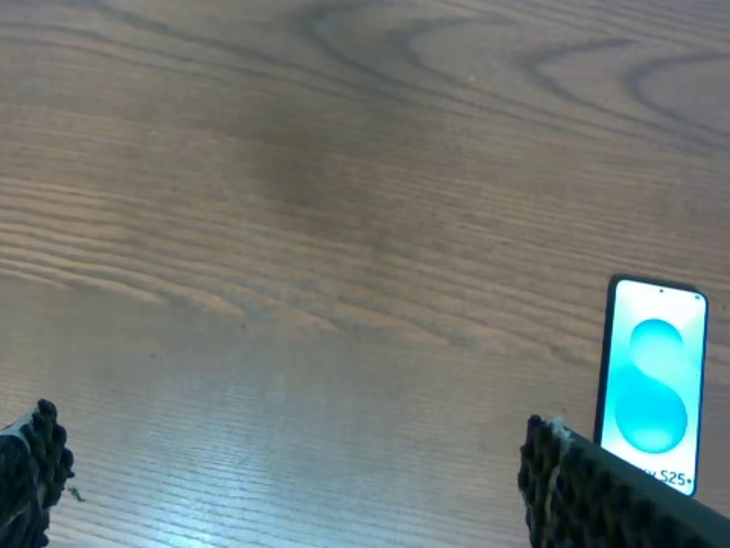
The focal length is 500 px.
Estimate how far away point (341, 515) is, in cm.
36.3
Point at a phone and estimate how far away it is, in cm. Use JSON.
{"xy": [656, 320], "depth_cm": 38.3}
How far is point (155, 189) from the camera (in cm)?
39.5
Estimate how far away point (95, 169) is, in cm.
39.6
